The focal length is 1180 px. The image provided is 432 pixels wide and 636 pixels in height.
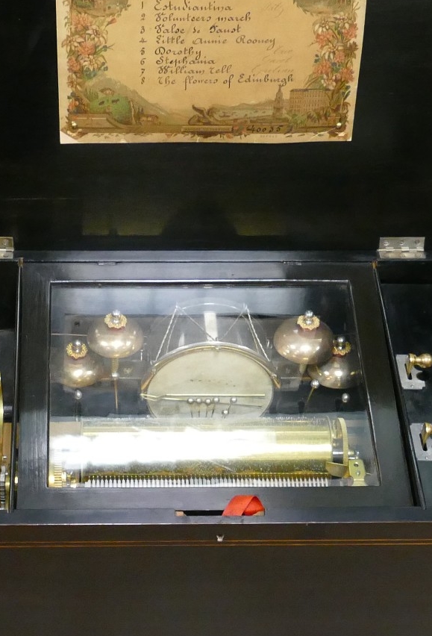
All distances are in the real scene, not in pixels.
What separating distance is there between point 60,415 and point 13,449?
0.08 meters

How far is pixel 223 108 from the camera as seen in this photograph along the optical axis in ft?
4.73

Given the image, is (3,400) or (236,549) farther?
(3,400)

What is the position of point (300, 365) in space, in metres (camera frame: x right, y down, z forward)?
(0.10, 0.06, 1.47)

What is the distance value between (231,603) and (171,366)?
32cm

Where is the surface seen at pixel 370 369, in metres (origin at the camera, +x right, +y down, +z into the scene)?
(0.18, 0.06, 1.37)

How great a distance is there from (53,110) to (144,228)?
0.19m

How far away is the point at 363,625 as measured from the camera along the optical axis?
1292 mm

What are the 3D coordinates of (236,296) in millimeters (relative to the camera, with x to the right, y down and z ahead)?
(25, -27, 1496)

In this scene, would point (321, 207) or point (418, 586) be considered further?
point (321, 207)

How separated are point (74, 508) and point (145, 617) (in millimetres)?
161

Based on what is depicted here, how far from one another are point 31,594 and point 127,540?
0.14m

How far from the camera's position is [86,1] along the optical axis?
4.45 ft

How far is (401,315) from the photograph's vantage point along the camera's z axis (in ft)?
5.00

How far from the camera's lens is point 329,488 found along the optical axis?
4.09 ft

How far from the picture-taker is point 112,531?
1.17 meters

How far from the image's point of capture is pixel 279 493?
1224 millimetres

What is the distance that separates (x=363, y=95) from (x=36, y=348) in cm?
50

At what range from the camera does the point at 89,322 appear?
1447mm

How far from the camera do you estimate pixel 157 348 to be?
147 cm

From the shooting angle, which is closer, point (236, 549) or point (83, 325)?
point (236, 549)
